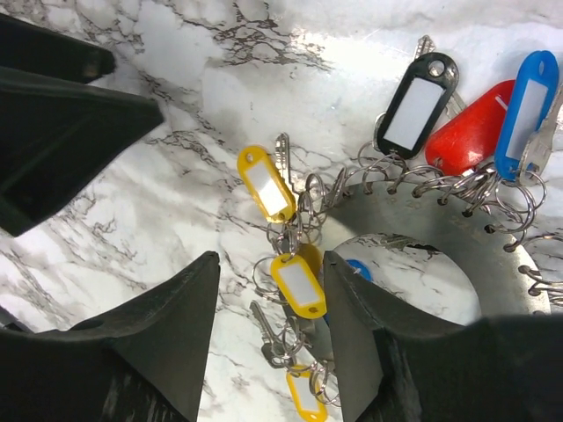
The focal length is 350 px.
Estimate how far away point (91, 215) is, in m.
0.288
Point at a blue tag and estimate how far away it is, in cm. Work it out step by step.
Pixel: (537, 83)
Edge pixels: (503, 177), (547, 51)
Apparent size = sqrt((547 - 503)^2 + (177 - 51)^2) = 133 px
True size ≈ 4.8 cm
Depth = focal length * true size / apparent size = 350 * 4.8 / 133 = 12.6 cm
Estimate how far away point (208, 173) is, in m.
0.222
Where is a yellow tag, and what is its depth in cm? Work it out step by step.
Pixel: (270, 192)
Edge pixels: (244, 149), (287, 220)
Apparent size = sqrt((287 - 244)^2 + (220 - 149)^2) = 83 px
True size ≈ 4.8 cm
Depth = focal length * true size / apparent size = 350 * 4.8 / 83 = 20.2 cm
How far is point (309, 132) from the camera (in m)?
0.185
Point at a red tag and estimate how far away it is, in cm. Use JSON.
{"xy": [468, 140], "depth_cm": 14.8}
